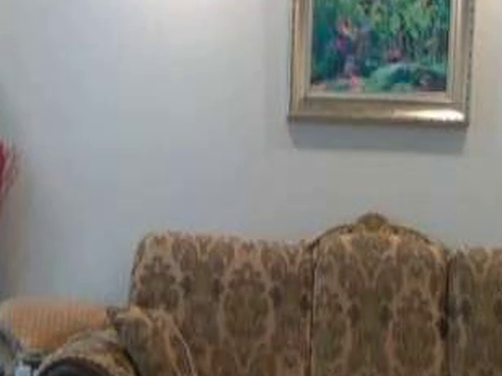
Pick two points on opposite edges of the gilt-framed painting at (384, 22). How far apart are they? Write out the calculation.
True size ≈ 77.8 cm
Opposite edges: (292, 19), (471, 25)
Size in pixels = √((471 - 292)² + (25 - 19)²) = 179 px
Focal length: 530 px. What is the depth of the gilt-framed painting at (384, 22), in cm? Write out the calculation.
Distance from the camera = focal length · true size / size in pixels = 530 · 77.8 / 179 = 230.4 cm
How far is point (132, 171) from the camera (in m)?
2.47
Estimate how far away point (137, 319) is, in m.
1.74
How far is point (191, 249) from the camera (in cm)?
216.5
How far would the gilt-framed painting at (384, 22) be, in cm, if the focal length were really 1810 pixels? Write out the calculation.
Distance from the camera = focal length · true size / size in pixels = 1810 · 77.8 / 179 = 786.7 cm
